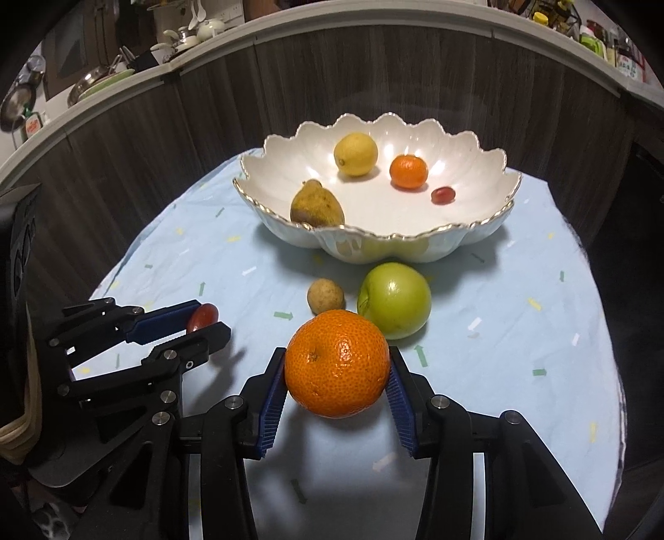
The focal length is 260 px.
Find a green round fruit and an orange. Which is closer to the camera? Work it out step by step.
Green round fruit: at (395, 295), depth: about 14.0 cm
Orange: at (337, 357), depth: about 9.2 cm
Depths: 9.2 < 14.0
Closer: orange
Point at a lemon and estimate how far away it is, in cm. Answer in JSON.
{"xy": [356, 152], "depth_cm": 26.6}
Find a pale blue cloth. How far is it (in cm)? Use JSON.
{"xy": [526, 280], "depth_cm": 17.9}
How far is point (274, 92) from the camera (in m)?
0.54
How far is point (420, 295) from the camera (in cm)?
14.1
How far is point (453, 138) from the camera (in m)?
0.27
